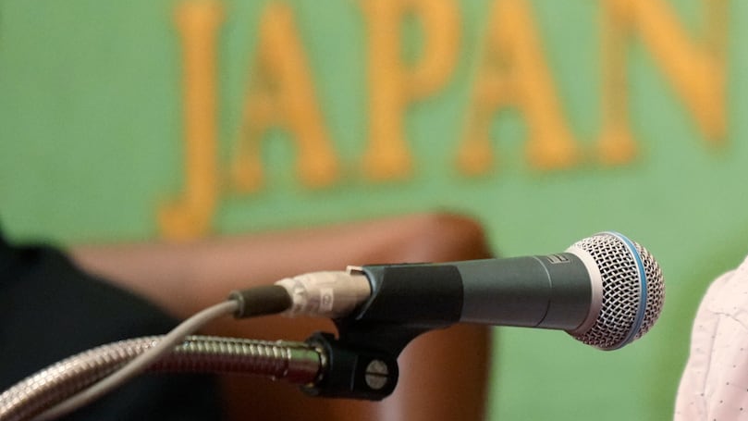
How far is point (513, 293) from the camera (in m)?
3.596
